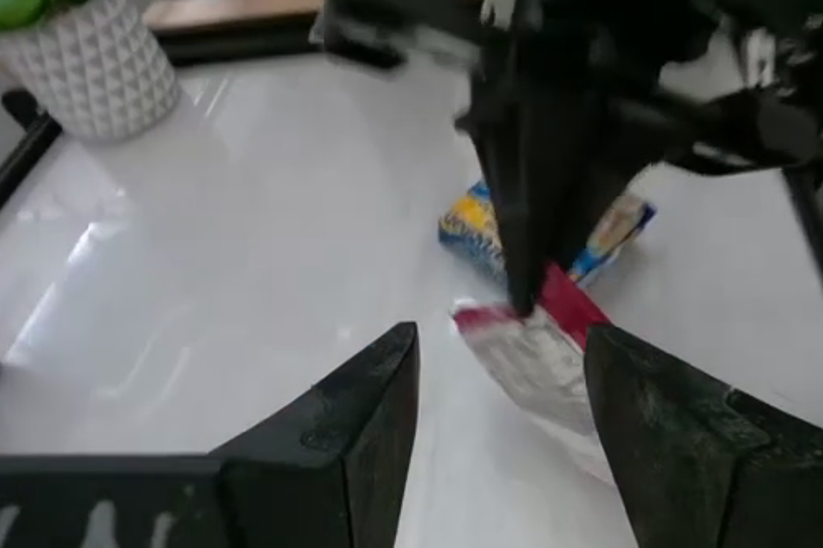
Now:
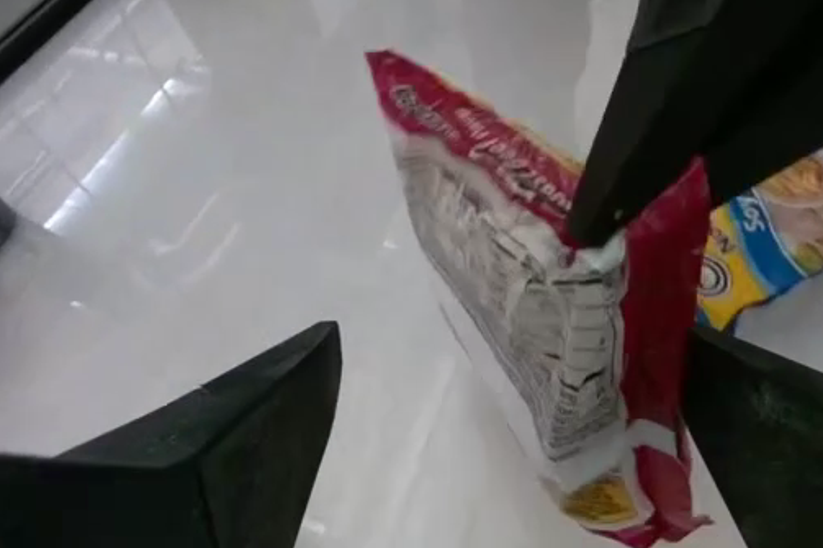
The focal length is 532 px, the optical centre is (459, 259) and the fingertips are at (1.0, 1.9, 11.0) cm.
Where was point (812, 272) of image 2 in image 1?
[605, 254]
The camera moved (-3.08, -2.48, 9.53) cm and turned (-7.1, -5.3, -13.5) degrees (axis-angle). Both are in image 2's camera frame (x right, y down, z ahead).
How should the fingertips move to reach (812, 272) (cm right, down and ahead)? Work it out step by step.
In image 1: (605, 254)
Lens distortion: small
Corrected for the turn = (605, 254) rotated by (7.1, 5.3, 13.5) degrees = (665, 229)
Disparity in x = 665 − 812 = -147 px
Pixels from centre = 665 − 459 = 206 px
Depth = (focal length × move right − pixels from centre × move ahead) ÷ disparity = (532 × (-3.08) − 206 × 9.53) ÷ (-147) = (-1638.56 − 1963.18) ÷ (-147) = -3601.74 ÷ (-147) = 24.5 cm
Right of the camera ≈ 16.5 cm
Down from the camera ≈ 0.6 cm
Offset = (right, down, depth) − fingertips = (16.5, 0.6, 24.5) − (1.0, 1.9, 11.0) = (15.5, -1.3, 13.5) cm
Between the fingers? no
